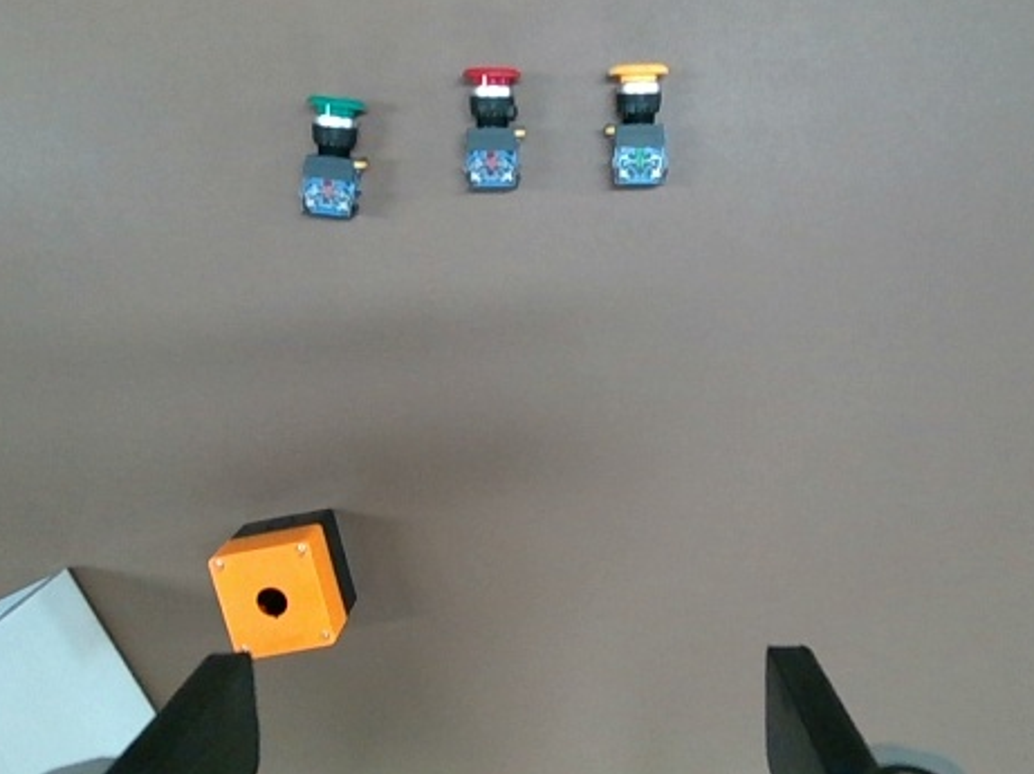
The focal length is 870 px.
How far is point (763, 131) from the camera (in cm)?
59.0
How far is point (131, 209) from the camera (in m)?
0.60
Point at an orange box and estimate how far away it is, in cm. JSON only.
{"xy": [281, 575], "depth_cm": 58.8}
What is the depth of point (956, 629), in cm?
66.1
